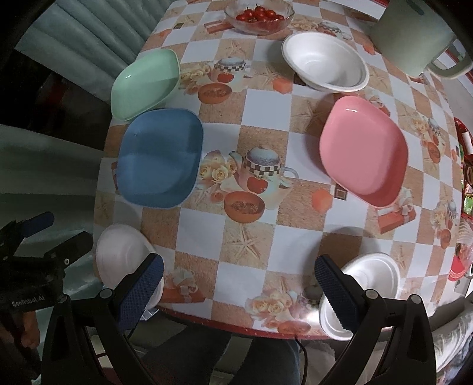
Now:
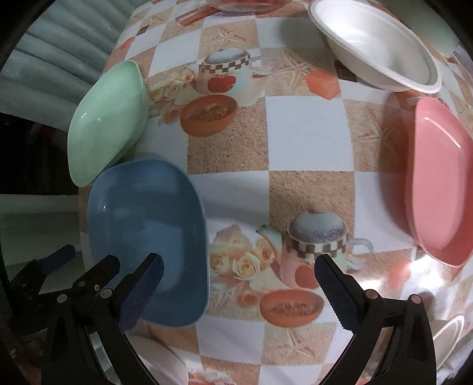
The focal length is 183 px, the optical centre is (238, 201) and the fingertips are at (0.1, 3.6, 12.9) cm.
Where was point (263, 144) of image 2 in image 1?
[241, 112]
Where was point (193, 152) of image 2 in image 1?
[202, 111]
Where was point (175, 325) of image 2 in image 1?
[165, 207]
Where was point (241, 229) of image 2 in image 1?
[220, 152]
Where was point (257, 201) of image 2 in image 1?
[232, 139]
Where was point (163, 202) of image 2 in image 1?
[178, 135]
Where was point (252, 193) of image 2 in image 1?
[229, 135]
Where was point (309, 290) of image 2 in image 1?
[255, 194]
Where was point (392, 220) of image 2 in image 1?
[312, 163]
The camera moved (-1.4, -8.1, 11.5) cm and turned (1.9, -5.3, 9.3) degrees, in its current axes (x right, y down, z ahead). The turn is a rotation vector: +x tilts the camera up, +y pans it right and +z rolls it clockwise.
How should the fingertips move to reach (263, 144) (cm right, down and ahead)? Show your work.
Same point in image 1: (241, 112)
Lens distortion: too large to triangulate
Depth by eye ≈ 14.0 cm
Right of the camera ≈ 2.0 cm
Down from the camera ≈ -4.6 cm
From the fingertips = (right, down, depth) − fingertips = (2.0, -4.6, 14.0) − (0.1, 3.6, 12.9) = (1.9, -8.2, 1.1) cm
Between the fingers? no
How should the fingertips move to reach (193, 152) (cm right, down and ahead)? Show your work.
Same point in image 1: (202, 111)
Lens distortion: too large to triangulate
Depth by eye ≈ 15.5 cm
Right of the camera ≈ -4.0 cm
Down from the camera ≈ -4.4 cm
From the fingertips = (right, down, depth) − fingertips = (-4.0, -4.4, 15.5) − (0.1, 3.6, 12.9) = (-4.1, -8.0, 2.6) cm
Between the fingers? no
